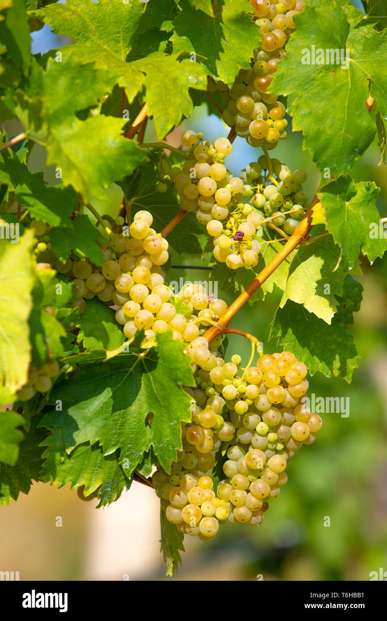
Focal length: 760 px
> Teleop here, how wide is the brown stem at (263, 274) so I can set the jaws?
Approximately 0.7 centimetres
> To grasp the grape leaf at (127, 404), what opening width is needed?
Approximately 11.0 centimetres
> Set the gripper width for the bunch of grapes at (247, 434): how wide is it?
Approximately 8.0 centimetres
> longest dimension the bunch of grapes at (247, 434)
Approximately 15.5 centimetres
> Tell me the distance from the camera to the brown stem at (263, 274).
Approximately 58.5 centimetres
